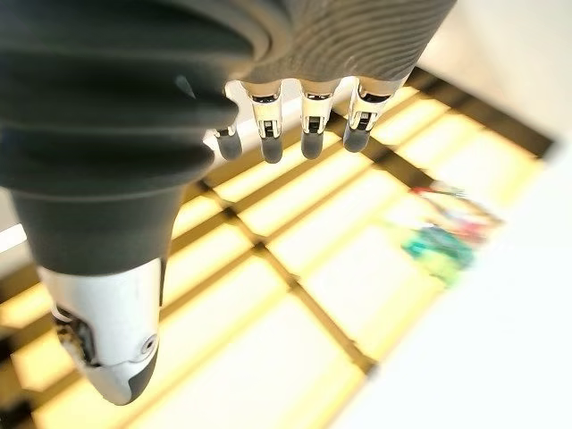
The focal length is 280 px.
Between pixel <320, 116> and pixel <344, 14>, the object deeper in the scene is pixel <320, 116>.
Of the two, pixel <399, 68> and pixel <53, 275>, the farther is pixel <399, 68>.
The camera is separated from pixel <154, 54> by 4.8 centimeters.
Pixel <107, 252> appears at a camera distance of 6.0 centimeters.
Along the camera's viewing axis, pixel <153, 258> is 6.8 centimeters out.
